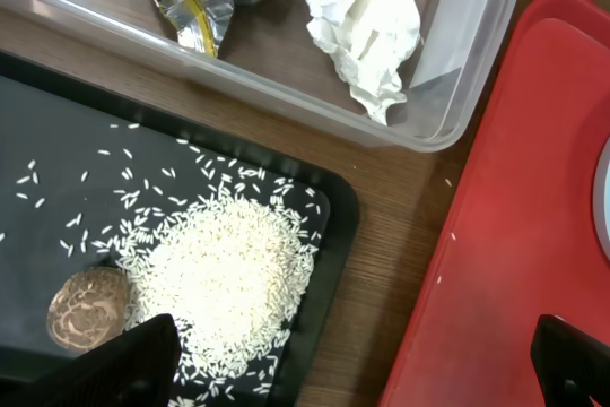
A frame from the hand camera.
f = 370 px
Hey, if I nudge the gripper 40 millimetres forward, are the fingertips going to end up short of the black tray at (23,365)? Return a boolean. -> True
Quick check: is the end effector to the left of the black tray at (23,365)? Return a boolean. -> False
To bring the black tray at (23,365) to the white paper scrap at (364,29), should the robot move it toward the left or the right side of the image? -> right
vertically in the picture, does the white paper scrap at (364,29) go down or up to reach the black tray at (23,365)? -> down
